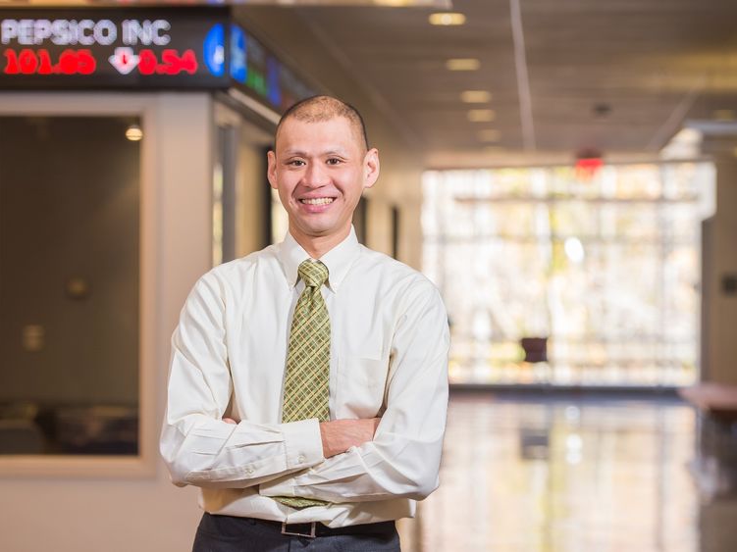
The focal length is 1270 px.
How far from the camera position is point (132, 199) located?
6647 mm

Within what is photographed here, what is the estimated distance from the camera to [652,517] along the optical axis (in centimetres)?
810

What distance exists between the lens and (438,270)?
817 inches

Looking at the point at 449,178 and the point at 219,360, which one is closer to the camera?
the point at 219,360

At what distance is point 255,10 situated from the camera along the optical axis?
6640 mm

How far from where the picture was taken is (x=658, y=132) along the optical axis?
50.6ft

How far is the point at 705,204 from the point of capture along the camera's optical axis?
19412mm

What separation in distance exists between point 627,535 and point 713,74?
4624 mm

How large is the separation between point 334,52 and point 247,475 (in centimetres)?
763

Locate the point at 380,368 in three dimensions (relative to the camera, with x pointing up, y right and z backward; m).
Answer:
(-0.18, 0.02, -2.42)

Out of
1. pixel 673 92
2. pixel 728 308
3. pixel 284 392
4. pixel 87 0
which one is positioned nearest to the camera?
pixel 284 392

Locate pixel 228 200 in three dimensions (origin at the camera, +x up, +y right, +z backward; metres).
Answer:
(0.40, -0.74, -6.69)

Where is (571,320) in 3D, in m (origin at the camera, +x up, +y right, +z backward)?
(-0.71, 3.26, -20.41)

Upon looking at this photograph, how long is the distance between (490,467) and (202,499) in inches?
328

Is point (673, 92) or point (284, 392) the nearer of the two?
point (284, 392)

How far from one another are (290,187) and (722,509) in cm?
688

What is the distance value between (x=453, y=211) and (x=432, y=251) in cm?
74

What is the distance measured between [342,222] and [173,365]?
0.43 m

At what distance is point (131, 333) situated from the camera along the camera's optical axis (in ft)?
27.5

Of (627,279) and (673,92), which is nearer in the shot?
(673,92)

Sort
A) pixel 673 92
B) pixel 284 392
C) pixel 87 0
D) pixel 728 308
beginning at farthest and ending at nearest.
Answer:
pixel 728 308 > pixel 673 92 > pixel 87 0 > pixel 284 392

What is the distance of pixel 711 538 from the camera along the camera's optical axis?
7.45 metres

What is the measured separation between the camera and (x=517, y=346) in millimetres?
20378
